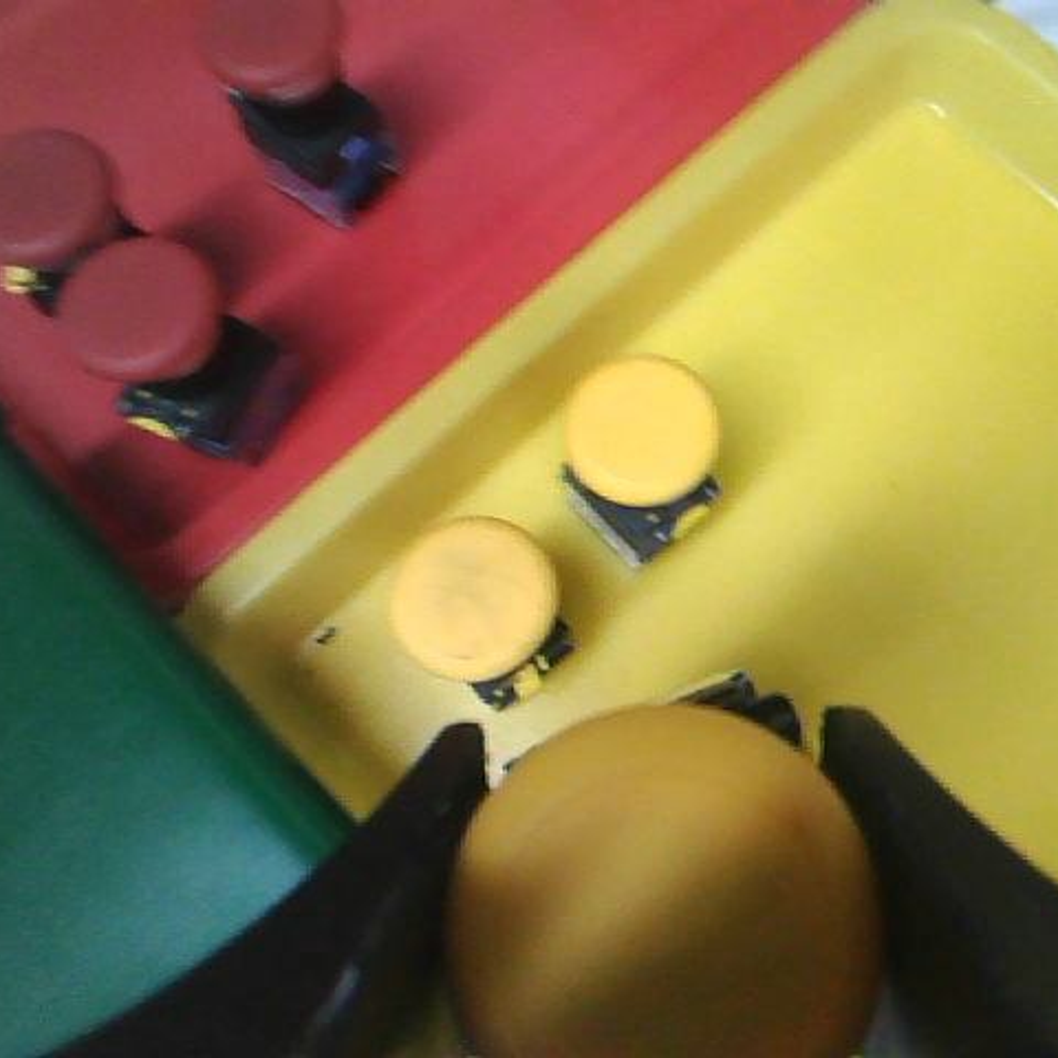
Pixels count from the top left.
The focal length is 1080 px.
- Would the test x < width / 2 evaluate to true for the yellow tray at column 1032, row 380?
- No
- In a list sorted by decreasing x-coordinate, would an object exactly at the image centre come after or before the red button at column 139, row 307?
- Before
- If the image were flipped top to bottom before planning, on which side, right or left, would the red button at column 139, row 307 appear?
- Left
